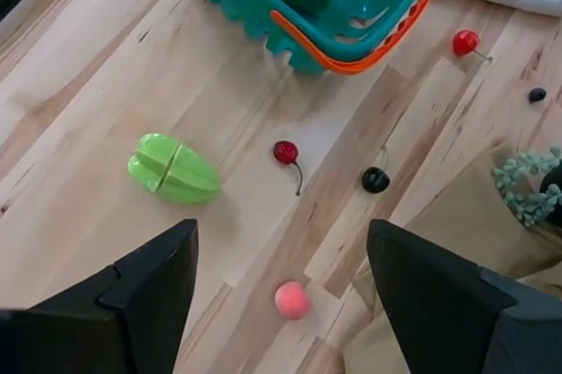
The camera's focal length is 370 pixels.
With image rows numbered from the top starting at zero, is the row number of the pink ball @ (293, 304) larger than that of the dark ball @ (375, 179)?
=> Yes
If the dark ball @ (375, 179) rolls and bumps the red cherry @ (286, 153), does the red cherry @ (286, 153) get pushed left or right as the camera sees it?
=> Left
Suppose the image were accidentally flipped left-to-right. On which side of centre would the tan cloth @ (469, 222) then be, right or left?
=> Left
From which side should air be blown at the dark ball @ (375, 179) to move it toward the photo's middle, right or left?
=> Right
